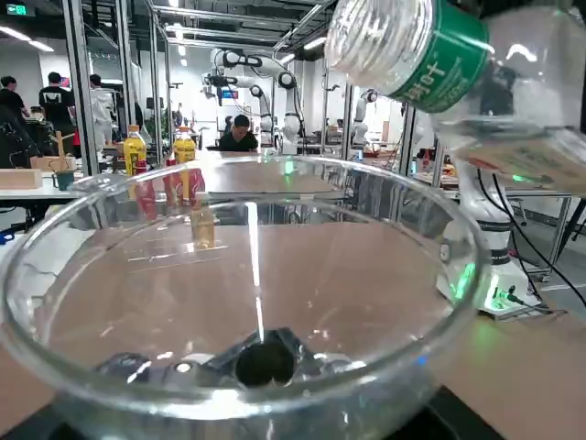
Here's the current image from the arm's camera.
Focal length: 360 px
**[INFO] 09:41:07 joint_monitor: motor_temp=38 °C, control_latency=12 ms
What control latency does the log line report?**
The log line reports a control latency of 12 ms.

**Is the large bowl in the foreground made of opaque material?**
No, it is transparent.

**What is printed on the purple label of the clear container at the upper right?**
The label is green, with white characters.

**Depth to the point located at (248, 276), please. Answer in centimeters. Just the number.**
15.9

**What planar move lines the claw up with the point located at (248, 276), no forward motion (centimeters)? Just the number. Count left and down as positive.**
+1.2, -2.7

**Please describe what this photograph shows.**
A large transparent bowl stands in the foreground beneath a tilted clear container with a green label, while robot arms, bottles and several people are visible in the workspace behind.

